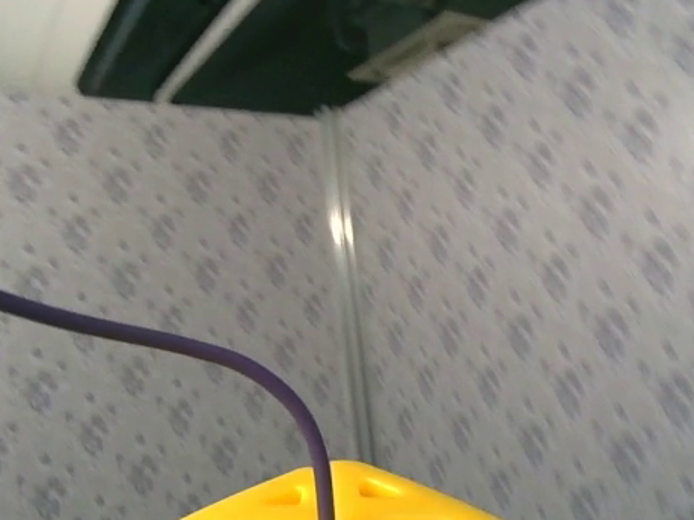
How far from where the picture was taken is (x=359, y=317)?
38.03 inches

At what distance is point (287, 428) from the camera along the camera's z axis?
0.89 metres

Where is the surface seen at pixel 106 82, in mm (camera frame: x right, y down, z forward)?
(-1507, -1114, 3628)

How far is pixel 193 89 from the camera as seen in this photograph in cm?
373.3

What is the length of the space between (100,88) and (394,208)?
331.4 centimetres

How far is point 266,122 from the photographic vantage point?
936 mm

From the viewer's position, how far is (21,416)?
68.2 cm

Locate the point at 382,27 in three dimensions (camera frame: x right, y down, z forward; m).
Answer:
(0.181, -1.203, 3.076)

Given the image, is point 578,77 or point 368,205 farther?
point 368,205

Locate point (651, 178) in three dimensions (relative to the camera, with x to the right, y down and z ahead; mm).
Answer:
(298, -80, 589)

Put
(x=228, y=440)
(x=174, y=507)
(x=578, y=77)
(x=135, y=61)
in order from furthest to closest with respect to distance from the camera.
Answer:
1. (x=135, y=61)
2. (x=228, y=440)
3. (x=174, y=507)
4. (x=578, y=77)

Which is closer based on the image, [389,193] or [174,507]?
[174,507]

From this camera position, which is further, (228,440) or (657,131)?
(228,440)

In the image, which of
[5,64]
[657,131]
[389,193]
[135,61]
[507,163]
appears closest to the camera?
[657,131]

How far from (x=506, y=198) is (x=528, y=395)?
24.1cm

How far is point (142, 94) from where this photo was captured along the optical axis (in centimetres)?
372.6

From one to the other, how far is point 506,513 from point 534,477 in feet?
0.24

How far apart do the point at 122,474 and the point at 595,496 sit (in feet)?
1.86

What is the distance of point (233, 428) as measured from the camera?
838 mm

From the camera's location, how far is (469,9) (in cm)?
276.1

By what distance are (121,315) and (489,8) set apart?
8.477 feet

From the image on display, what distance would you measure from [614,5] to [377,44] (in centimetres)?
264.2

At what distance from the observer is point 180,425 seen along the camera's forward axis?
792 millimetres
